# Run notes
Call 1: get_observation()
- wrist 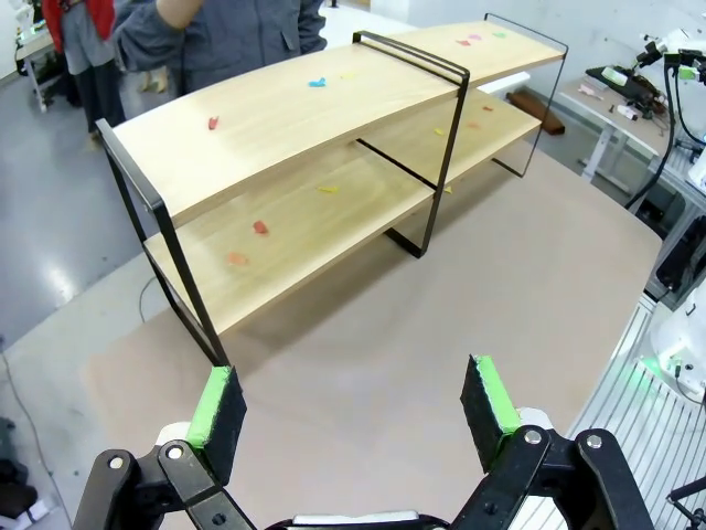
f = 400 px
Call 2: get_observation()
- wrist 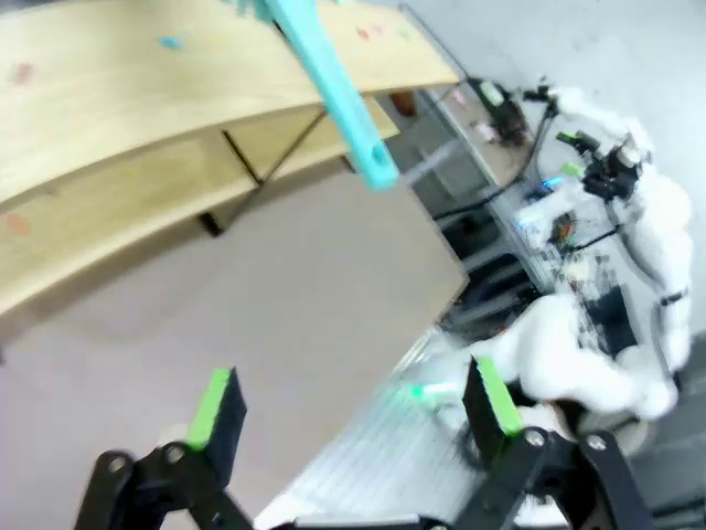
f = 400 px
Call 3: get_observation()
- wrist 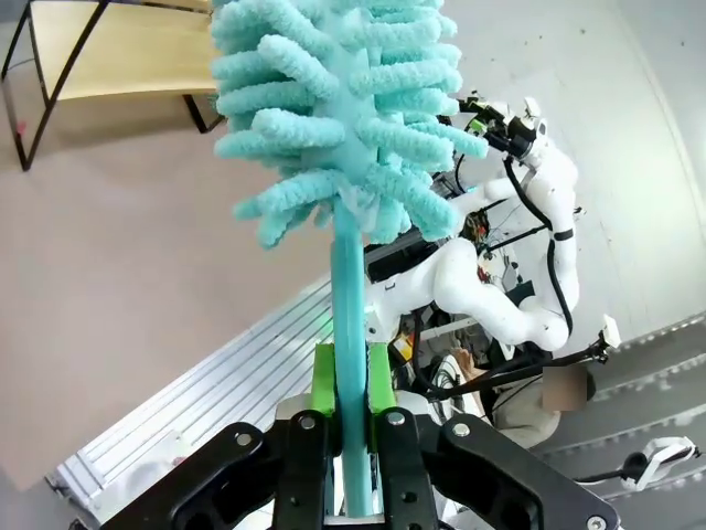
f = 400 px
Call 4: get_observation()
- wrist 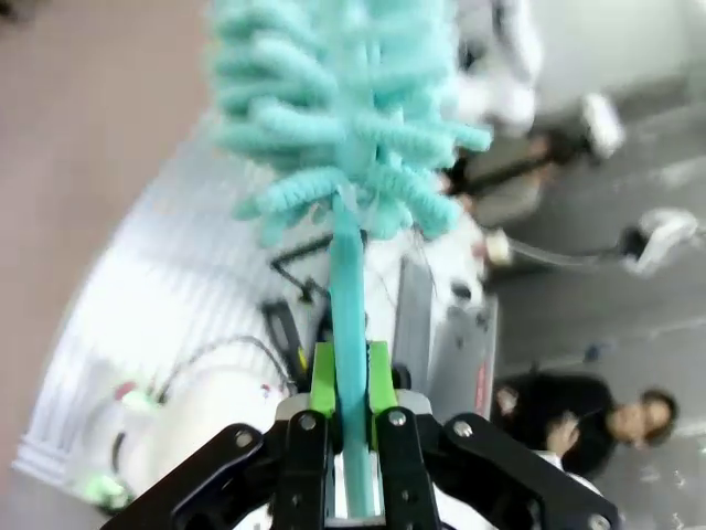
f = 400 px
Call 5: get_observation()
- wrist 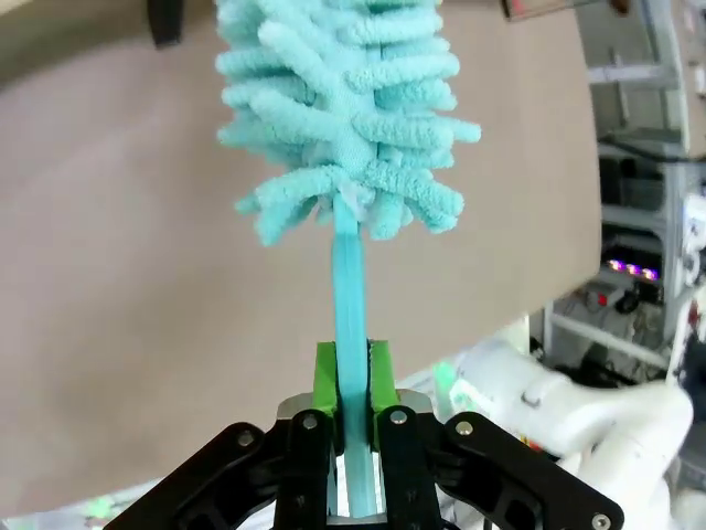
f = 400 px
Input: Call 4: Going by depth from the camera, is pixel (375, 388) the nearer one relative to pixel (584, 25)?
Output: Yes
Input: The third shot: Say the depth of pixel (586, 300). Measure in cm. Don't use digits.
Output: Three hundred forty centimetres
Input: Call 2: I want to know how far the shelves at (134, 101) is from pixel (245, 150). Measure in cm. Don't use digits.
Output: Twenty-nine centimetres
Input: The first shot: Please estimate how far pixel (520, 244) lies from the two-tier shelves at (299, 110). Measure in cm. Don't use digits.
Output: Fifty-six centimetres
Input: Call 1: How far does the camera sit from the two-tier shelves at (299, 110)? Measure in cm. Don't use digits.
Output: Forty centimetres
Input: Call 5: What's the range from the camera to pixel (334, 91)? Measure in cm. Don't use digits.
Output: Ten centimetres
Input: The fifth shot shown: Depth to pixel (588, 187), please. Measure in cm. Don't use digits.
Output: Fifty-five centimetres
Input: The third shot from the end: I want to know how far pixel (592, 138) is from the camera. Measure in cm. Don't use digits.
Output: Two hundred eighty-eight centimetres
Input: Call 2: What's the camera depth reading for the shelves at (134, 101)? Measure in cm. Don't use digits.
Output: Twenty-five centimetres
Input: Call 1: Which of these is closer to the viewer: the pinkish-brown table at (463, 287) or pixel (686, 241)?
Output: The pinkish-brown table at (463, 287)
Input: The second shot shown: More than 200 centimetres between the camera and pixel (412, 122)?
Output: Yes
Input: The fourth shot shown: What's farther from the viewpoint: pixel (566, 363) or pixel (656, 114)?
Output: Pixel (656, 114)
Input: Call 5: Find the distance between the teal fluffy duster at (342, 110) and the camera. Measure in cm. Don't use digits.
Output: Eleven centimetres
